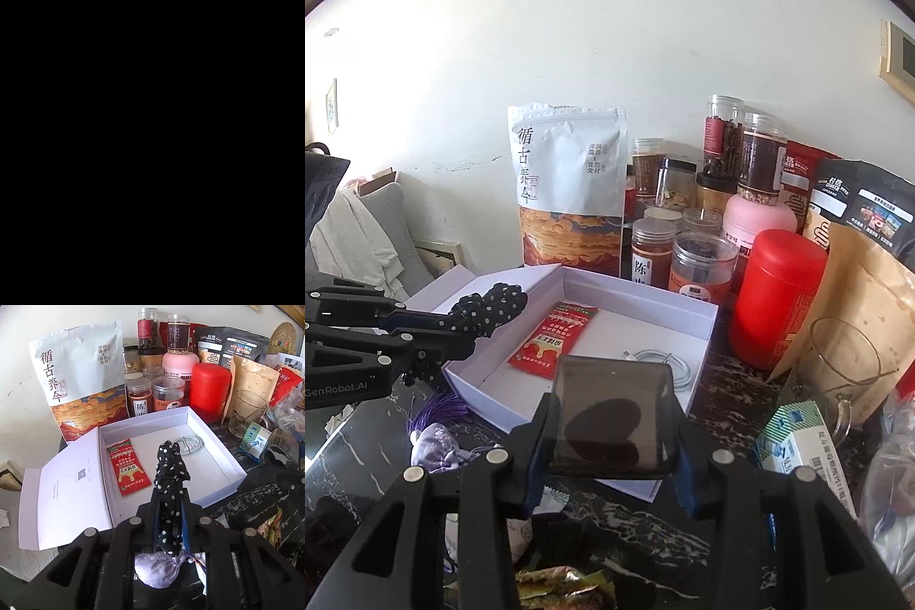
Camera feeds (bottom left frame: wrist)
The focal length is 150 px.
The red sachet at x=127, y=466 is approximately two inches in width.
